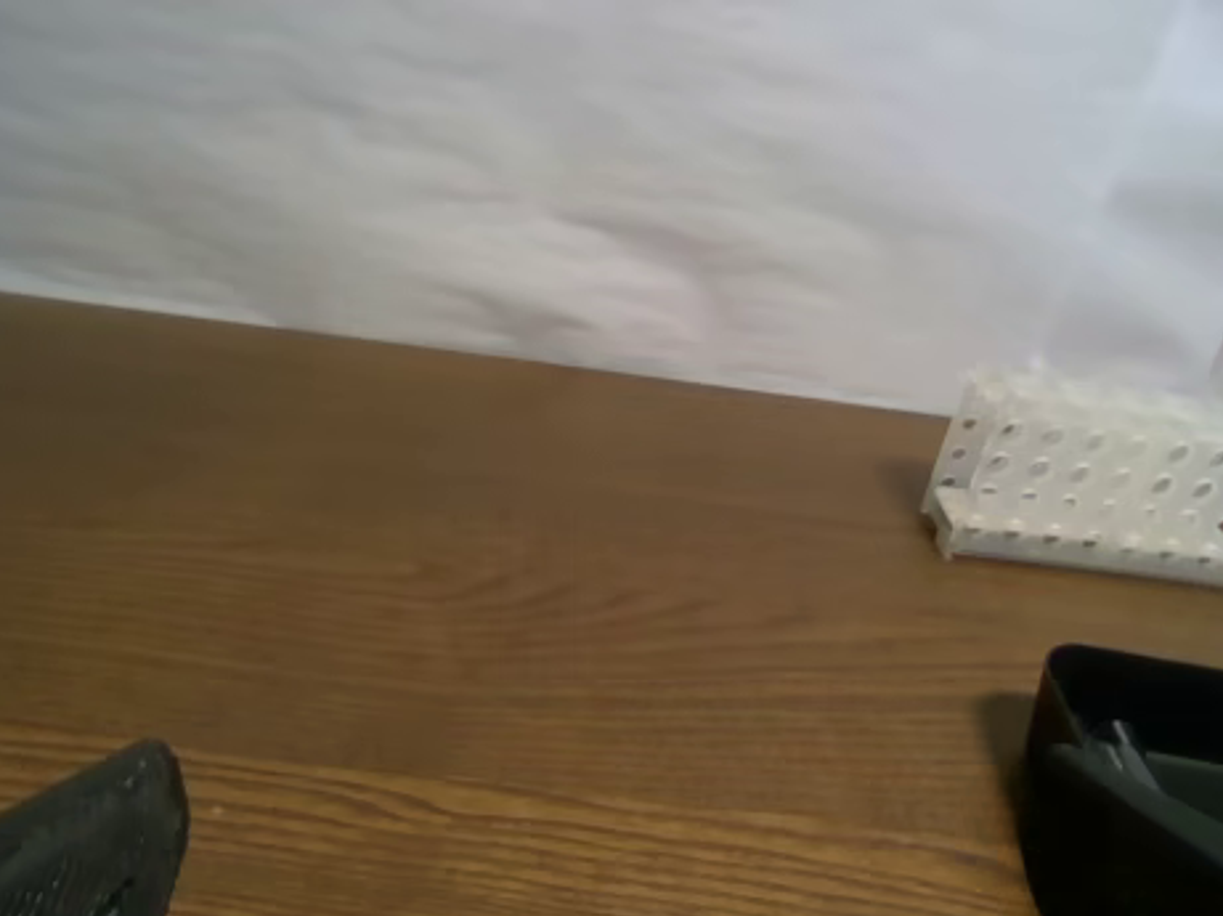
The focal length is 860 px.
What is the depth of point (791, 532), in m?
0.48
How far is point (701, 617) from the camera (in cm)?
41.0
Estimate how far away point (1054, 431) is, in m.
0.44
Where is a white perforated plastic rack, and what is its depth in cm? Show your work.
Location: (1102, 479)
Opposite edges: (1114, 573), (1135, 394)
Apparent size = sqrt((1135 - 1114)**2 + (573 - 394)**2) = 180 px
Physical size ~ 9.9 cm
Depth = focal length * physical size / apparent size = 860 * 9.9 / 180 = 47.3 cm
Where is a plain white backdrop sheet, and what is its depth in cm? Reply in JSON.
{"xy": [807, 197], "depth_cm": 57.9}
